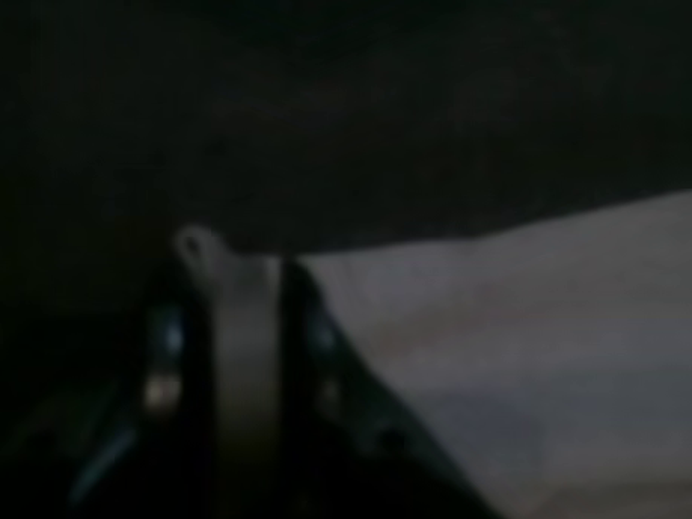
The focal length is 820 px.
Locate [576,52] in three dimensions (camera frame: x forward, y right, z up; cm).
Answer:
(19.1, 4.8, 4.4)

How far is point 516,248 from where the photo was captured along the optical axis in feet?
0.610

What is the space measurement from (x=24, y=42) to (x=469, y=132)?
9.6 cm

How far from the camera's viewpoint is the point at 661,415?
0.606ft

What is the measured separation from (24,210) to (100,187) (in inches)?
0.65

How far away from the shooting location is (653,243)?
193 millimetres

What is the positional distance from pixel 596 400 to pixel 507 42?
78 mm

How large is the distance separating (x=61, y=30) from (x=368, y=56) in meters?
0.065

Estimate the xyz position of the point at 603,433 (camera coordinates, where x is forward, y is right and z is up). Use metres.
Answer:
(0.178, 0.053, -0.037)

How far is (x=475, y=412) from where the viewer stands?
171mm

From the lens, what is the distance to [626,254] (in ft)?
0.628

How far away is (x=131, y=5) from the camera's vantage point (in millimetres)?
173

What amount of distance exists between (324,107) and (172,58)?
3.4cm

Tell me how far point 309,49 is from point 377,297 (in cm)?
5.5

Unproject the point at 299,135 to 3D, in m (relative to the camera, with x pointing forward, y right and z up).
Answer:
(0.179, -0.011, 0.026)

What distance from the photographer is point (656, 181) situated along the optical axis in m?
0.194

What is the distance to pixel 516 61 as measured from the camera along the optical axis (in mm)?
189

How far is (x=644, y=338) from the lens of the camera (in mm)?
189
